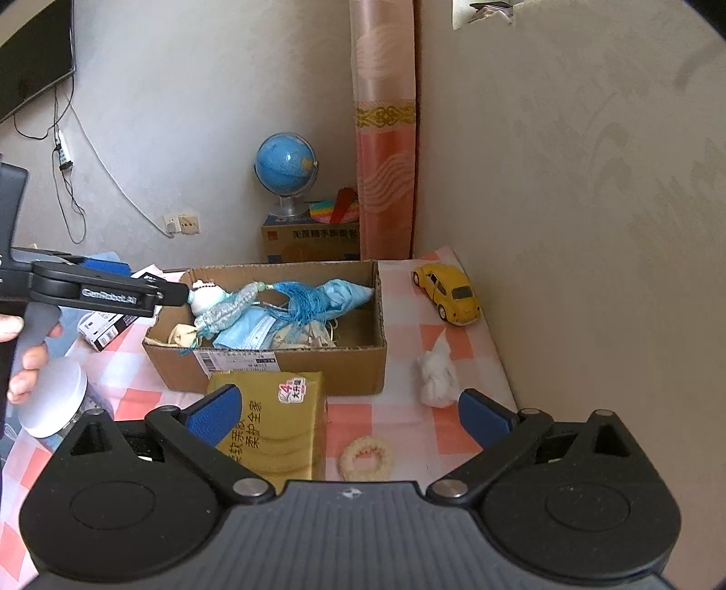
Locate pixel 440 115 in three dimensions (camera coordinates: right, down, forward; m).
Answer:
(0.161, -0.362, 0.536)

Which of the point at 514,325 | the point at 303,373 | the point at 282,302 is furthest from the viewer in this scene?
the point at 282,302

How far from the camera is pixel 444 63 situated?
1.479 feet

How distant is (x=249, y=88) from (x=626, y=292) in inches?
48.87

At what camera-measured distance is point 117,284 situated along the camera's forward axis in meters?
0.166

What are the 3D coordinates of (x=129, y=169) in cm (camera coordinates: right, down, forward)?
(-93.9, -59.6, 109.8)

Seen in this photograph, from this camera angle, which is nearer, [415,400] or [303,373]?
[303,373]

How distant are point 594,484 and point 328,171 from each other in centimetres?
126.2

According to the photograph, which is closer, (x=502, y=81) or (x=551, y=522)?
(x=551, y=522)

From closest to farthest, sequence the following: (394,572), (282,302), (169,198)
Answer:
(394,572) < (282,302) < (169,198)

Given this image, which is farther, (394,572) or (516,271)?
(516,271)

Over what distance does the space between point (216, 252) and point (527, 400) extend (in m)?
1.370

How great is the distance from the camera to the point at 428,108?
2.013 ft

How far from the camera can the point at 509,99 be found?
0.876 ft

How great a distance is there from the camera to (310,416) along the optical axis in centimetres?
22.6

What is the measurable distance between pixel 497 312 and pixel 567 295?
0.141 metres

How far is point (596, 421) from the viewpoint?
71 millimetres

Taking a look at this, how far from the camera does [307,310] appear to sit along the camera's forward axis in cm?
34.3

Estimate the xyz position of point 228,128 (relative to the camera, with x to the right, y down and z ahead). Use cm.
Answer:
(-45.9, -67.0, 105.2)

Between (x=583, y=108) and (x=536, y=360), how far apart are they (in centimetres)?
21.2

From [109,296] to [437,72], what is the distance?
0.638 m

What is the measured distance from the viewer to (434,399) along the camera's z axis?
0.896 feet

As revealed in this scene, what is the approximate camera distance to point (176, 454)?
65 millimetres
